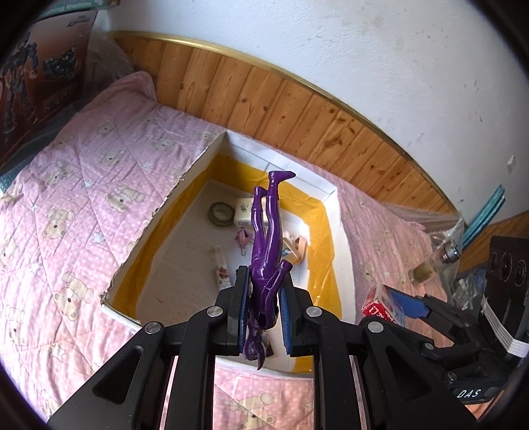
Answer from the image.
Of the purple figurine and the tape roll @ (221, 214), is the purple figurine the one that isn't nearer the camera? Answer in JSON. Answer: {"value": "no"}
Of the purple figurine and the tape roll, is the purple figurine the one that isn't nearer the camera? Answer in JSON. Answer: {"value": "no"}
